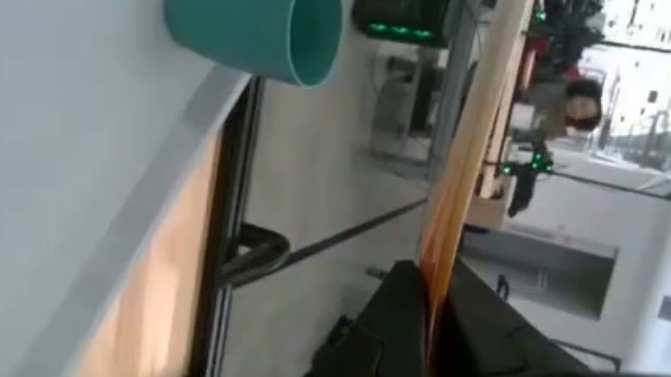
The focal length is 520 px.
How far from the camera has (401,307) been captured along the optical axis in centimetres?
8.0

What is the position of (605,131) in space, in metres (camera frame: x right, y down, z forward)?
(1.954, -0.415, 3.615)

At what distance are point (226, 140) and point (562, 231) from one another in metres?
3.88

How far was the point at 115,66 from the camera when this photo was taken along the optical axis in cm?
33.4

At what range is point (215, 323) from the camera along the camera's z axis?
1.578 feet

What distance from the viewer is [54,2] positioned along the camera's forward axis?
28.6 cm

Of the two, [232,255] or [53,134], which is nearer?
[53,134]

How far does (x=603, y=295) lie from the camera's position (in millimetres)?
3826

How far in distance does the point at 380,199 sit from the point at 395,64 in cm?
83.5

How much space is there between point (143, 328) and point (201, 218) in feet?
0.33

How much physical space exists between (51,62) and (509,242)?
4.03 m

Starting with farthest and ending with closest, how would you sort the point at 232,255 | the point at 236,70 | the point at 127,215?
1. the point at 232,255
2. the point at 236,70
3. the point at 127,215

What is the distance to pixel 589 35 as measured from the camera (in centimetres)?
345.3

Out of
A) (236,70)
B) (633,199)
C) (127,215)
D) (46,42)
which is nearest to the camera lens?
(46,42)

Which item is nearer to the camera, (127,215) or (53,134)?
(53,134)

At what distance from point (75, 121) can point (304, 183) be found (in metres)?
1.85

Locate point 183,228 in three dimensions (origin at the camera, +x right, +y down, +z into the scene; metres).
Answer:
(-0.127, 0.034, 0.441)

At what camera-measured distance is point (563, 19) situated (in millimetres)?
3350

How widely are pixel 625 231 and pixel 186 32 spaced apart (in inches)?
160.14

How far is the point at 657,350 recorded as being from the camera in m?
3.78

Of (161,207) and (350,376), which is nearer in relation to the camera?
(350,376)

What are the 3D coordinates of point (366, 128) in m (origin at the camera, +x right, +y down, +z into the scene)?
(0.164, -0.313, 2.679)

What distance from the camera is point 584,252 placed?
382.3 centimetres
